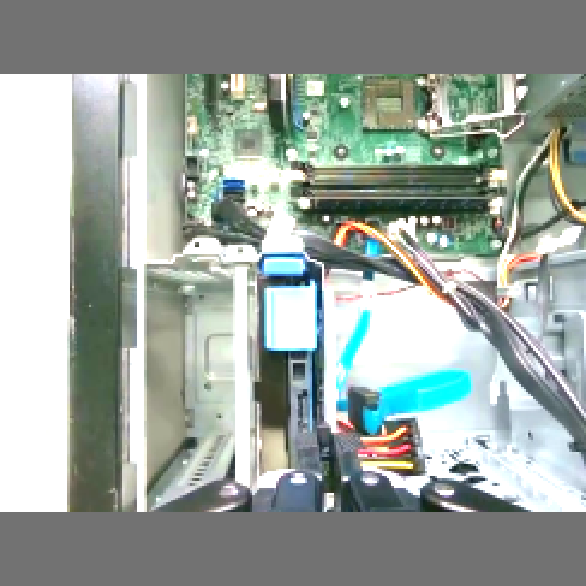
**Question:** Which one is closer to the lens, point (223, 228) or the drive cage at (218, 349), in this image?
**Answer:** point (223, 228)

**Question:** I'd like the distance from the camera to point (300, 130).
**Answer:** 32 cm

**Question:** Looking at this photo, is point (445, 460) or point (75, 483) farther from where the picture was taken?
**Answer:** point (445, 460)

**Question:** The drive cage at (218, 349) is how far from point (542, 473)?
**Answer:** 24 cm

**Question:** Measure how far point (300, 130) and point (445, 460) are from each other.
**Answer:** 26 cm

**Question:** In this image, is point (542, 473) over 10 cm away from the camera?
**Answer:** yep

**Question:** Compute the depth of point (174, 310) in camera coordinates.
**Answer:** 30 cm

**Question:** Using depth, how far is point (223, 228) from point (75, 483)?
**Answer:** 17 cm

